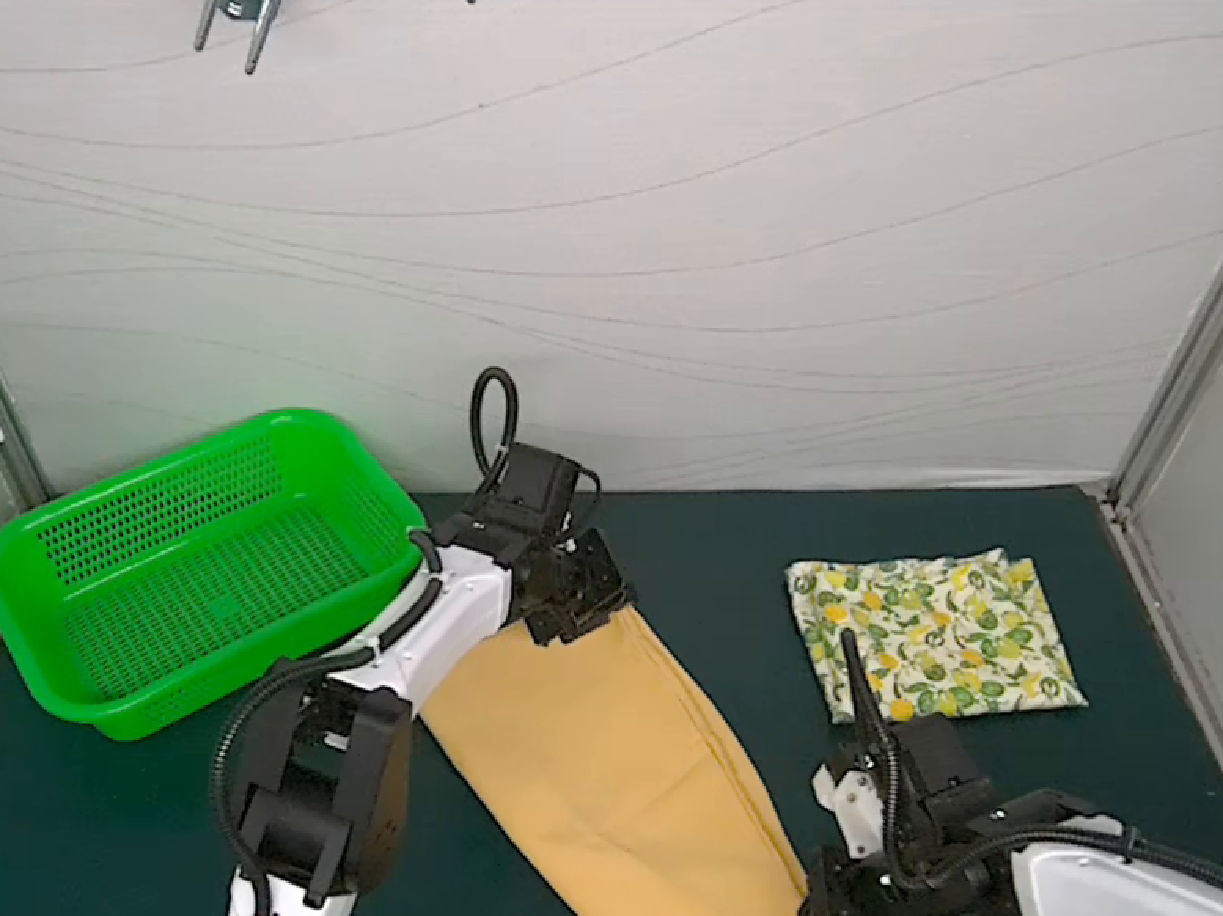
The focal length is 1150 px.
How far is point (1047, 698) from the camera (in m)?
1.057
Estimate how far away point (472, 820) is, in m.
0.985
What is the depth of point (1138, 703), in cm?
107.8
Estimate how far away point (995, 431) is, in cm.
121.6
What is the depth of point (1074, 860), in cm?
61.7
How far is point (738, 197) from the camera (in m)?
1.002
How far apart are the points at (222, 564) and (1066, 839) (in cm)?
84.3
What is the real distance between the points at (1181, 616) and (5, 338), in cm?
122.2
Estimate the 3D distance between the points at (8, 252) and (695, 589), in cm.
71.6
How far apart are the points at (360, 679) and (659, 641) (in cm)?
47.1
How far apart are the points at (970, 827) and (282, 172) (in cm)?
75.5
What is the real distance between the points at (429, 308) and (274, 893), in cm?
62.0
